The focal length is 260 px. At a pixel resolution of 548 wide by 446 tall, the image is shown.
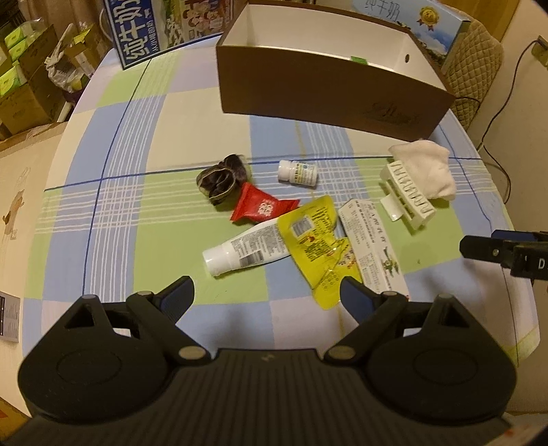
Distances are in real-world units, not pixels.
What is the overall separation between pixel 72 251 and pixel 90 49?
3.082ft

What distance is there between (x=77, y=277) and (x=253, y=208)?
237mm

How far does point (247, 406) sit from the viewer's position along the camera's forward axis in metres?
0.043

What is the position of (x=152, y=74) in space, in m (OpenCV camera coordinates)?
(-0.232, -0.287, 0.415)

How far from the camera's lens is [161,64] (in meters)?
0.431

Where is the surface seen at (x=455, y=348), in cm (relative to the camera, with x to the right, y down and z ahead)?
(5.3, 3.7, 5.0)

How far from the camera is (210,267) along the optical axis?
0.242 m

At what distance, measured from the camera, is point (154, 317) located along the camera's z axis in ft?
0.251

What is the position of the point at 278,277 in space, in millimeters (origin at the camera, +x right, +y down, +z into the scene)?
(11, 62, 266)

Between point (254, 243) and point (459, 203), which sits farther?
point (459, 203)

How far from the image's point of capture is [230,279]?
0.860 ft

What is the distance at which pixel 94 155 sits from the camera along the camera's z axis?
1.064ft

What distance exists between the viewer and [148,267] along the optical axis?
0.262 m

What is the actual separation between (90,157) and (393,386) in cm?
43.6

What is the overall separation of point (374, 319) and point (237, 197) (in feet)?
0.810

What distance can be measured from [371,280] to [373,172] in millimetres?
168

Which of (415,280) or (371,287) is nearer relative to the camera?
(371,287)

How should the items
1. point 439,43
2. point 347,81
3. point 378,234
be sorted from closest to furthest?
point 378,234, point 347,81, point 439,43

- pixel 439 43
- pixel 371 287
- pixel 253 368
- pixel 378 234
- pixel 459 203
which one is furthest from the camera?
pixel 439 43

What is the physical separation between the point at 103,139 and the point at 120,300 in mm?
261

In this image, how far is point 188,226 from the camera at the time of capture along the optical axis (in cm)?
28.7

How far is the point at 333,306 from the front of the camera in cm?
25.2

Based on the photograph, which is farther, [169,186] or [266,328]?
[169,186]
